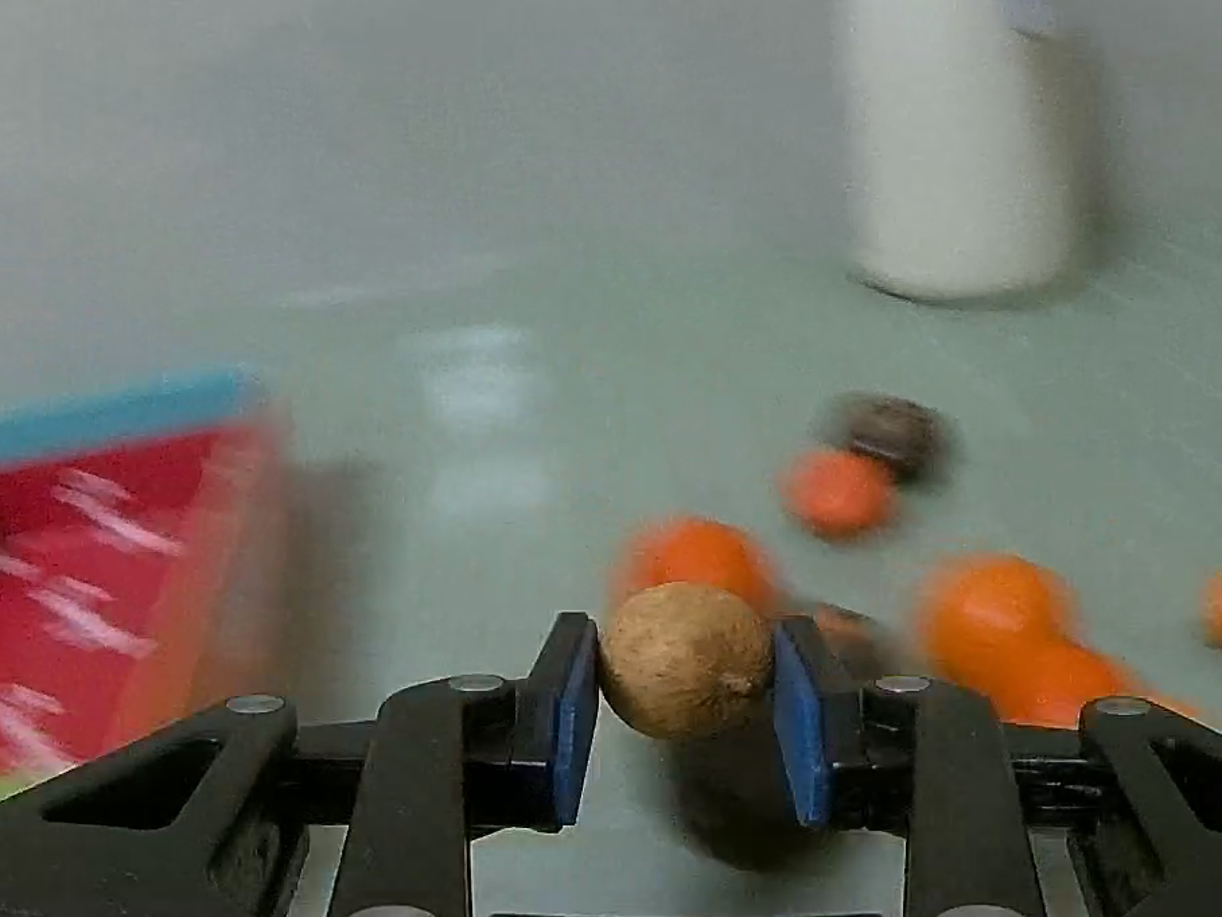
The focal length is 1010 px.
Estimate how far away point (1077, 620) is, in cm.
26.0
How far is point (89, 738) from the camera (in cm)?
24.1
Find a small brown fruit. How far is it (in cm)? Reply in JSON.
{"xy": [684, 656], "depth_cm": 13.1}
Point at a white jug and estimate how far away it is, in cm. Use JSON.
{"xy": [953, 66], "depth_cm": 45.1}
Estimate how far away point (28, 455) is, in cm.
33.3
